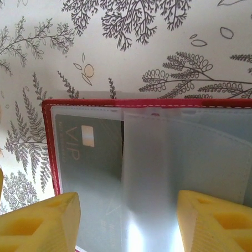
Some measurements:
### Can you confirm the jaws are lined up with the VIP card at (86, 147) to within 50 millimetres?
yes

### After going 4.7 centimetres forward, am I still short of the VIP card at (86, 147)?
no

